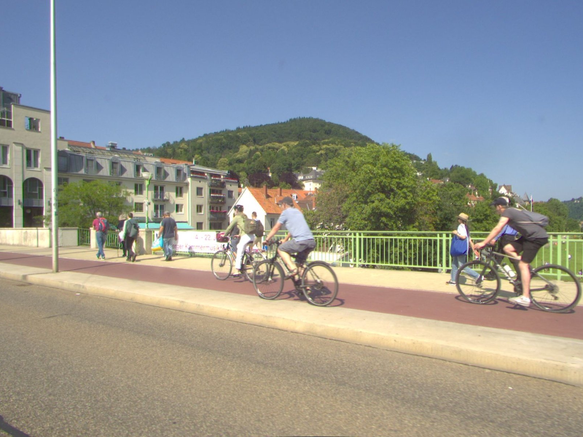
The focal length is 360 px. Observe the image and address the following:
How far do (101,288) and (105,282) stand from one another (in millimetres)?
451

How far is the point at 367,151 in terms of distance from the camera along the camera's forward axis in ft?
113

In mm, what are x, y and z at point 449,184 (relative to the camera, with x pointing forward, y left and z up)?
(59749, -27034, 5551)

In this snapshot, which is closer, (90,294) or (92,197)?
(90,294)

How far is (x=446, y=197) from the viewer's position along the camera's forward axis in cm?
5345

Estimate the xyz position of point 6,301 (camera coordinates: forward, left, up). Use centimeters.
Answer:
(760, 574, -162)

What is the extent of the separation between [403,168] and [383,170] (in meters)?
1.82

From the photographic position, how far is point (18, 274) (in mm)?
10882

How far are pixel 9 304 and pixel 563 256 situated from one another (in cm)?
1140

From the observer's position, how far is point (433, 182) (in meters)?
36.2

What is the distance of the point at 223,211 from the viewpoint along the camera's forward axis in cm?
6321

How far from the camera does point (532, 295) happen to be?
525 centimetres

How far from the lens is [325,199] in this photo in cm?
3662

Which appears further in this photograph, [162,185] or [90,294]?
[162,185]

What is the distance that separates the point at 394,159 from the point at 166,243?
22.7 metres

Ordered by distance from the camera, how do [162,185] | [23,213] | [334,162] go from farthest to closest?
[162,185]
[23,213]
[334,162]

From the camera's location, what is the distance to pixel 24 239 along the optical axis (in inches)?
916

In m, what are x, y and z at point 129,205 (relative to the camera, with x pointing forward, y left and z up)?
(43.12, 18.78, 1.38)

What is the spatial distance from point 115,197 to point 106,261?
31518 millimetres

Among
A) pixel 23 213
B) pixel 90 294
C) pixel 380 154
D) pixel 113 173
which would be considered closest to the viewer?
pixel 90 294

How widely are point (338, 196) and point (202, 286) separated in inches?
1231

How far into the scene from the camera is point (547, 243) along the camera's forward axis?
498 cm

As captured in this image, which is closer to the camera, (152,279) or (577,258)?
(577,258)
